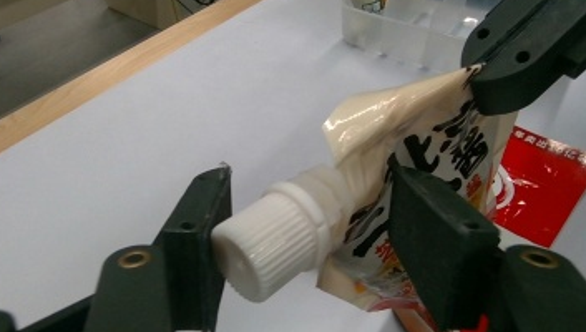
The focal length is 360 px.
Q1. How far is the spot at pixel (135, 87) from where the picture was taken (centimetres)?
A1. 39.8cm

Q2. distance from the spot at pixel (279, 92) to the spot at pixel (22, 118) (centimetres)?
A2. 29.6cm

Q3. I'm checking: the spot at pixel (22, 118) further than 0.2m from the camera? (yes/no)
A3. yes

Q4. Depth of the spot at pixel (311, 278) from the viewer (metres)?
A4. 0.247m

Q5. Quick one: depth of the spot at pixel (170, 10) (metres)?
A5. 1.560m

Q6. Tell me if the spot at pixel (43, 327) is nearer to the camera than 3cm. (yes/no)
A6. no

